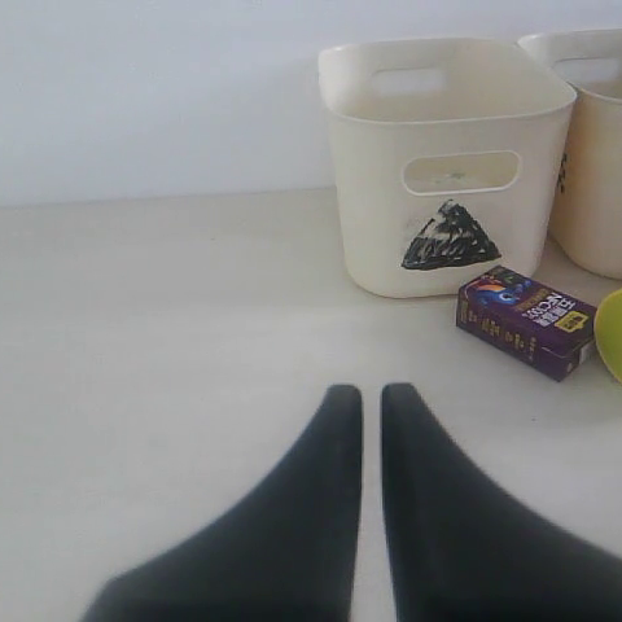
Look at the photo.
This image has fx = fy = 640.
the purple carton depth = 15.7 inches
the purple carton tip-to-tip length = 3.7 inches
